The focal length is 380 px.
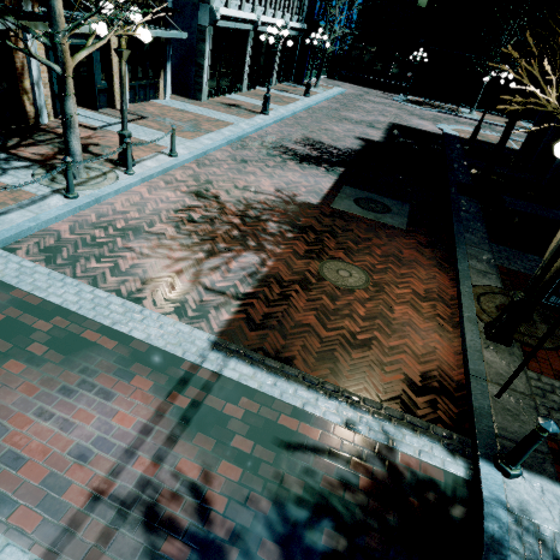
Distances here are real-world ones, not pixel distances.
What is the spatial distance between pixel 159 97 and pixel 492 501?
18.3 m

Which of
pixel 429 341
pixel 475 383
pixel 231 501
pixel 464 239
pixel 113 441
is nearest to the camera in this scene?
pixel 231 501

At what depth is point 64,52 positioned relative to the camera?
7306 mm

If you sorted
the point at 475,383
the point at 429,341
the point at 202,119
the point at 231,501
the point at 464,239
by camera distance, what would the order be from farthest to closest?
the point at 202,119, the point at 464,239, the point at 429,341, the point at 475,383, the point at 231,501

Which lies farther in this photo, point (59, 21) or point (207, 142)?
point (207, 142)

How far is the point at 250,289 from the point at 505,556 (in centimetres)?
470

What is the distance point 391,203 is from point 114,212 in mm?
7789

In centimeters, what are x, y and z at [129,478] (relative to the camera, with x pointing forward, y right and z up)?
(360, -148, -195)

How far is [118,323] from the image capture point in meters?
5.31

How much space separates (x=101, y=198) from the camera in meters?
8.28

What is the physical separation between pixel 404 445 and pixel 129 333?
151 inches

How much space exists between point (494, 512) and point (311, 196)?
858 centimetres

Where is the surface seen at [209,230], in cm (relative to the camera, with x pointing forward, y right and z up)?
(820, -153, 106)

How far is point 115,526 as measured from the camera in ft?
10.6

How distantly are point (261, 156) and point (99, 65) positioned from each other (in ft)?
21.7

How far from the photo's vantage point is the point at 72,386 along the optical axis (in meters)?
4.32

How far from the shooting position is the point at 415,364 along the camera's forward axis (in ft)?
19.4

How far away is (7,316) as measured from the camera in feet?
16.4

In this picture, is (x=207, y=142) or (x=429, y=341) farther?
(x=207, y=142)

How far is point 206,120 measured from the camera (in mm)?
15601

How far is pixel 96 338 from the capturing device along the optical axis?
501 cm

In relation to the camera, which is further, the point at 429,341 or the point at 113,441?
the point at 429,341

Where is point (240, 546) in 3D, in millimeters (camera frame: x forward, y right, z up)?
(3344, -357, -2388)
